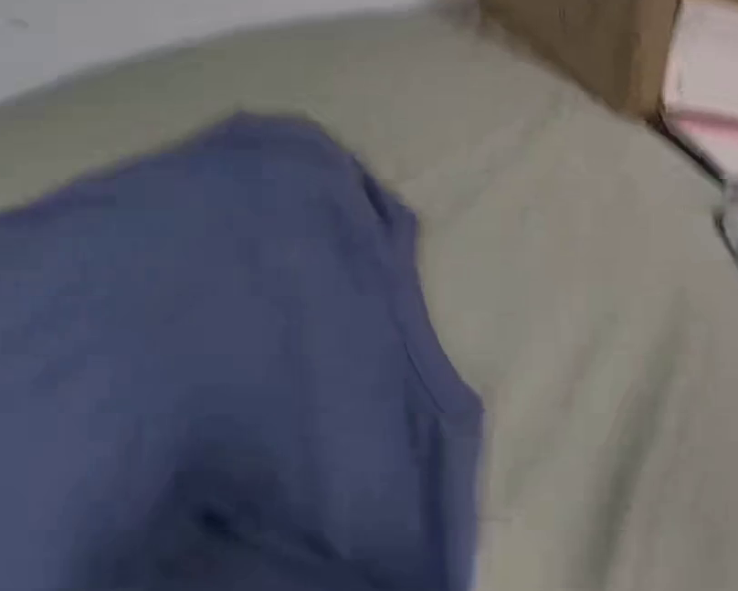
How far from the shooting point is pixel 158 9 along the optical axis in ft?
3.043

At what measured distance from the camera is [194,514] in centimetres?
20.5

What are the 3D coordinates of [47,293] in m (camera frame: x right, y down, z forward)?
(-0.215, -0.010, 0.306)

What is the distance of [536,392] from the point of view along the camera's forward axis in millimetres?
244

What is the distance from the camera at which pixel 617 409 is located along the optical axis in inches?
9.27

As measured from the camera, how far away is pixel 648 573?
0.576ft

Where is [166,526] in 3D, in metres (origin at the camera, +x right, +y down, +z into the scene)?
(-0.089, 0.100, 0.200)

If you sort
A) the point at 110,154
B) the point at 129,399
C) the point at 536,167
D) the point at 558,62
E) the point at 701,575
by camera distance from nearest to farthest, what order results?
the point at 701,575 → the point at 129,399 → the point at 536,167 → the point at 110,154 → the point at 558,62

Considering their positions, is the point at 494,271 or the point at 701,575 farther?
the point at 494,271

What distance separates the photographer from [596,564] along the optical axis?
0.180m

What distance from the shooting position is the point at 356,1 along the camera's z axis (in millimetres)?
835

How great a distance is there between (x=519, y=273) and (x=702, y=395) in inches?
4.94

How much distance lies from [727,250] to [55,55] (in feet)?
3.944

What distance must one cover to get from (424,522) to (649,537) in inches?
3.96

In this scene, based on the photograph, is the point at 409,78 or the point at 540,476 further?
the point at 409,78

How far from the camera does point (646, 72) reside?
0.518 metres

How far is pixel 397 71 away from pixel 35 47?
34.29 inches

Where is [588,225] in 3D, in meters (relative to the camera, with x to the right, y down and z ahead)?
(0.150, -0.053, 0.341)

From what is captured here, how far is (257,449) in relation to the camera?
0.741 feet

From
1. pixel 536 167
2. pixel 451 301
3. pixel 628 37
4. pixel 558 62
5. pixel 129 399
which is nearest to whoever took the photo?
pixel 129 399

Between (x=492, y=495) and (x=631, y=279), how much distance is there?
17.5 centimetres

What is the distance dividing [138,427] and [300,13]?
2.552ft

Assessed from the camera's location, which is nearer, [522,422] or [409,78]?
[522,422]
